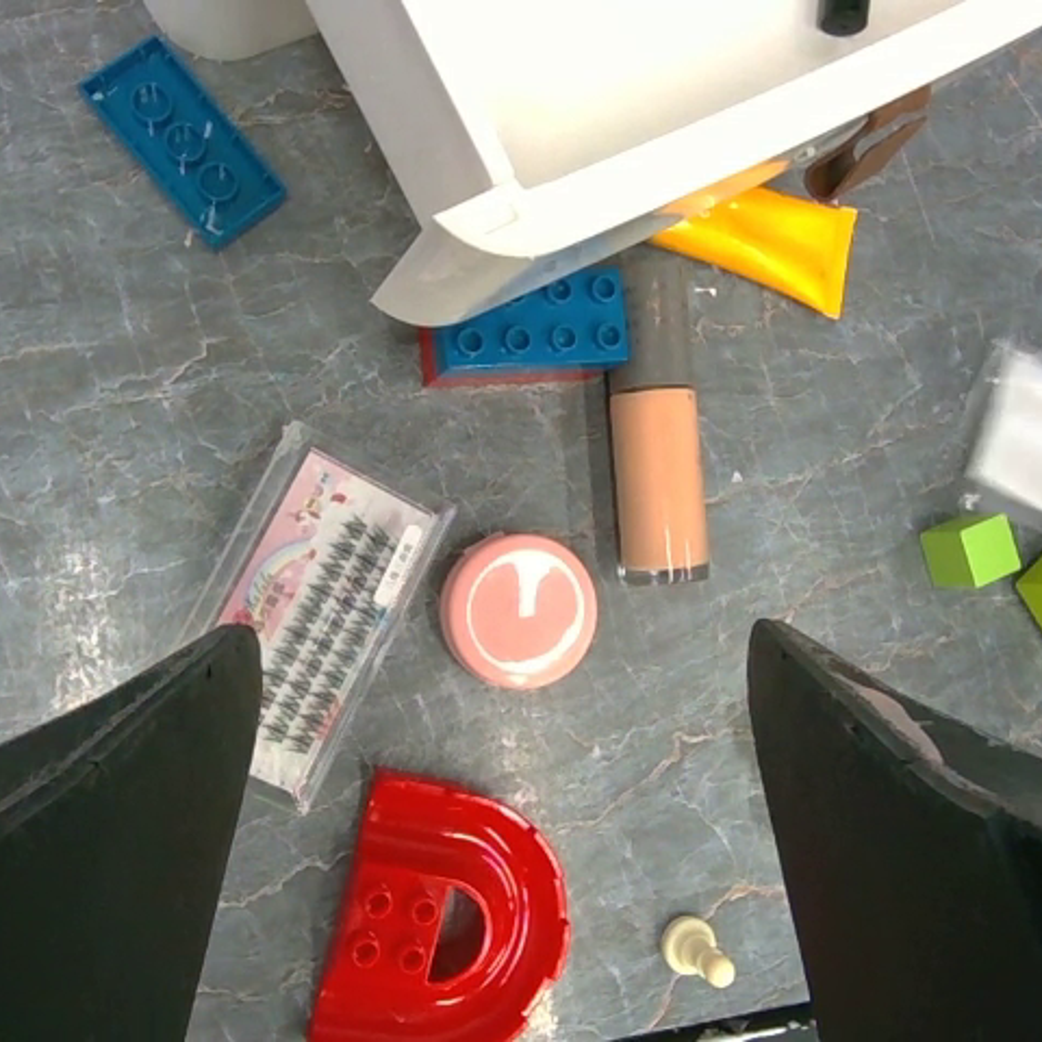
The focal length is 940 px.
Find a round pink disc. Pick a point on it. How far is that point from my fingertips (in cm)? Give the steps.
Where the fingertips would meet: pixel (499, 641), depth ≈ 14.9 cm
Round pink disc: pixel (519, 606), depth ≈ 32.9 cm
Forward = object depth - fingertip depth = 32.9 - 14.9 = 18.0 cm
Right of the fingertips ≈ 0.5 cm
Down from the fingertips ≈ 1.0 cm
Distance = √(forward² + right² + down²) = √(18.0² + 0.5² + 1.0²) = 18.0 cm
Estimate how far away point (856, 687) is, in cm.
11.0
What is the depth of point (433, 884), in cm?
31.7
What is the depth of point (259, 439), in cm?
32.0
